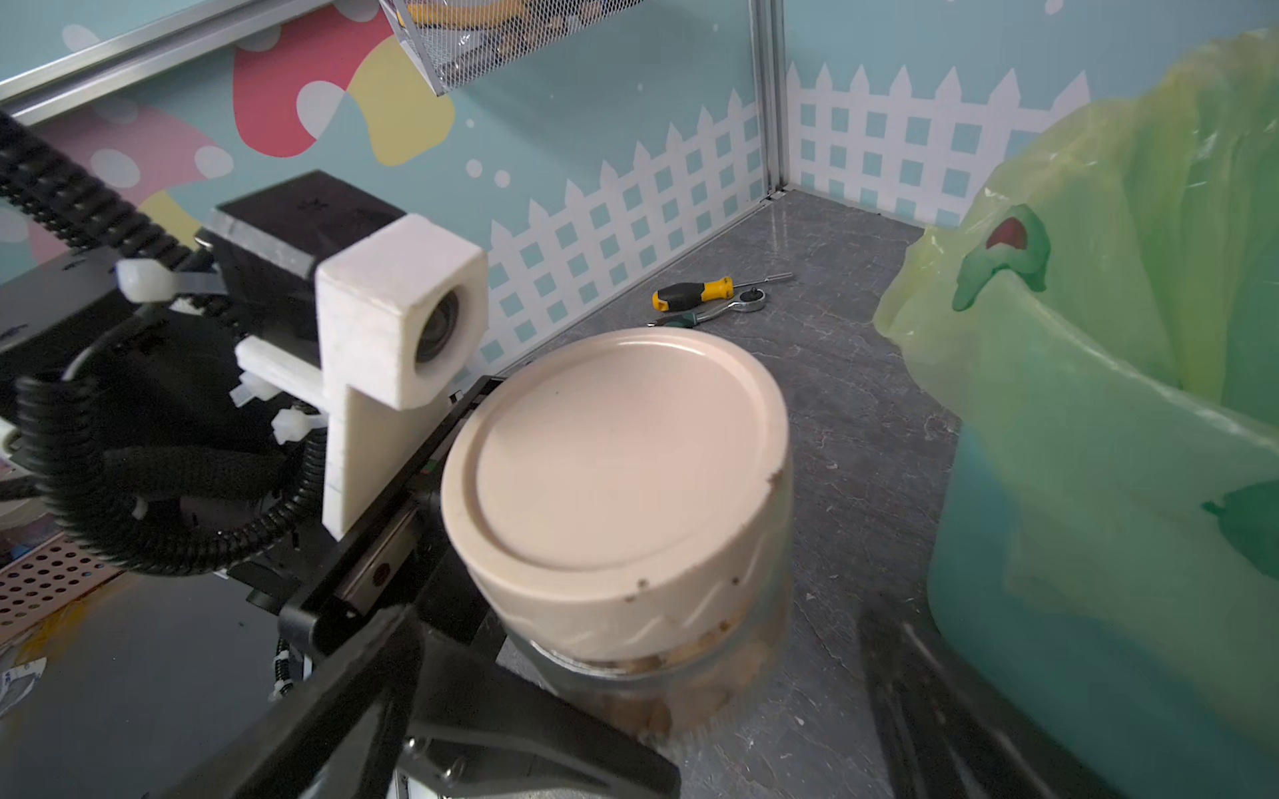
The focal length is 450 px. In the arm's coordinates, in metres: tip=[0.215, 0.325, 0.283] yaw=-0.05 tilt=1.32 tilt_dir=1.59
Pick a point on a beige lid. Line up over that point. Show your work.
Beige lid: at (619, 464)
Spot straight below the gripper: (632, 641)
Gap right in the picture ≈ 0.003 m
Gap up in the picture ≈ 0.028 m
Picture right, in the arm's axes = (cos(yaw), sin(yaw)) = (cos(-0.05), sin(-0.05)) = (0.999, -0.050)
Picture up, in the arm's axes = (-sin(yaw), cos(yaw)) = (0.050, 0.999)
Move = gap right × picture right + gap up × picture up = 0.003 × (0.999, -0.050) + 0.028 × (0.050, 0.999) = (0.004, 0.028) m
New position = tip + move = (0.215, 0.325) + (0.004, 0.028) = (0.219, 0.353) m
Length of the move = √(0.004² + 0.028²) = 0.028 m
Already lined up (within 0.02 m)? 0.028 ≥ 0.02, so no
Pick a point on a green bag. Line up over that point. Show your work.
Green bag: at (1143, 275)
Spot straight below the gripper: (632, 641)
Gap right in the picture ≈ 0.190 m
Gap up in the picture ≈ 0.115 m
Picture right, in the arm's axes = (cos(yaw), sin(yaw)) = (cos(-0.05), sin(-0.05)) = (0.999, -0.050)
Picture up, in the arm's axes = (-sin(yaw), cos(yaw)) = (0.050, 0.999)
Move = gap right × picture right + gap up × picture up = 0.190 × (0.999, -0.050) + 0.115 × (0.050, 0.999) = (0.196, 0.105) m
New position = tip + move = (0.215, 0.325) + (0.196, 0.105) = (0.411, 0.430) m
Length of the move = √(0.196² + 0.105²) = 0.222 m
Already lined up (within 0.02 m)? 0.222 ≥ 0.02, so no
